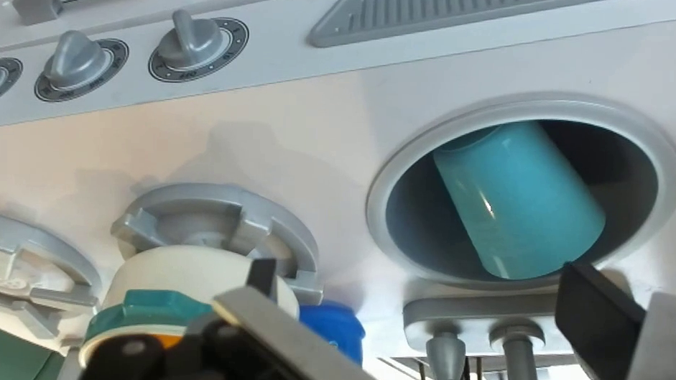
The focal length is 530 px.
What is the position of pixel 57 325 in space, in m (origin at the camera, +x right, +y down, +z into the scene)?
(-0.231, 0.111, 0.423)

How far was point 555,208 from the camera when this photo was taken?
287 millimetres

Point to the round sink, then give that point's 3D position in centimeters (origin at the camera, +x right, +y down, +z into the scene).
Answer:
[386, 232], at (2.8, 2.5, 31.3)

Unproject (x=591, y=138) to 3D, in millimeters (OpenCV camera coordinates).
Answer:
(126, -26, 269)

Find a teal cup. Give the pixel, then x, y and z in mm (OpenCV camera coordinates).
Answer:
(519, 203), at (97, 7, 286)

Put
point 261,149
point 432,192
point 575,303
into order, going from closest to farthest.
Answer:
point 575,303 → point 261,149 → point 432,192

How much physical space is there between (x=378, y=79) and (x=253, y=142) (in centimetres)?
7.3

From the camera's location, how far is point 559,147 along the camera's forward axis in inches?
11.26

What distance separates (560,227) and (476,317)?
3.84 inches

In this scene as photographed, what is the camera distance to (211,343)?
0.106 meters

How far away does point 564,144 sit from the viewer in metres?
0.277

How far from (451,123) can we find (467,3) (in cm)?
5.5

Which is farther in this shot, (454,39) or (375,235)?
(375,235)

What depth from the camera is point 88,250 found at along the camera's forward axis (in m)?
0.349

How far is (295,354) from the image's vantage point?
9.5 centimetres

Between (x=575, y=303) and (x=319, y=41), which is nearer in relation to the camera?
(x=575, y=303)

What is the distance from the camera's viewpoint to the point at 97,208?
0.315m

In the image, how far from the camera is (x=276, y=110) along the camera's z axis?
0.818ft

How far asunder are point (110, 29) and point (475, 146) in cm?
22.8
